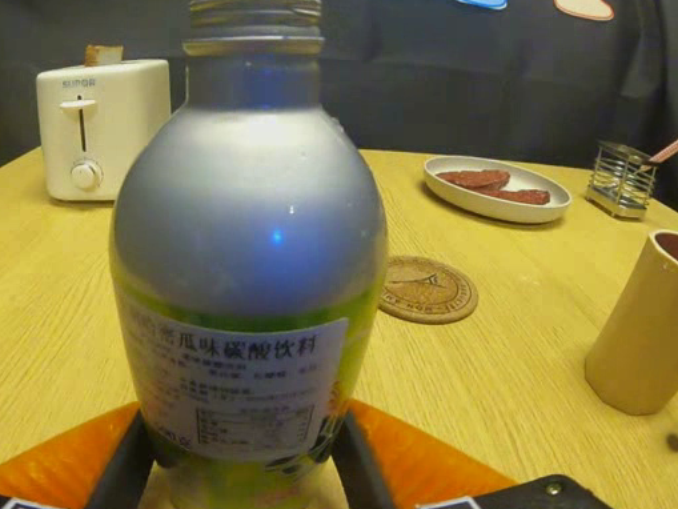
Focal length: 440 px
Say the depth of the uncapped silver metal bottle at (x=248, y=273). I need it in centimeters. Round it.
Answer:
7 centimeters
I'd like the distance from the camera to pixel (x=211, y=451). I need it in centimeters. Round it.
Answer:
10 centimeters
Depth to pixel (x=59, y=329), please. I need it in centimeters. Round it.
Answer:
21 centimeters
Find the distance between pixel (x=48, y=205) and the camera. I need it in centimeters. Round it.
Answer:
36 centimeters
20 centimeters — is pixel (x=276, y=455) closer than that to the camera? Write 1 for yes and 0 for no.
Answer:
1
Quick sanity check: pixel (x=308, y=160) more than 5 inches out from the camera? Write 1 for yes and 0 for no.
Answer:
0
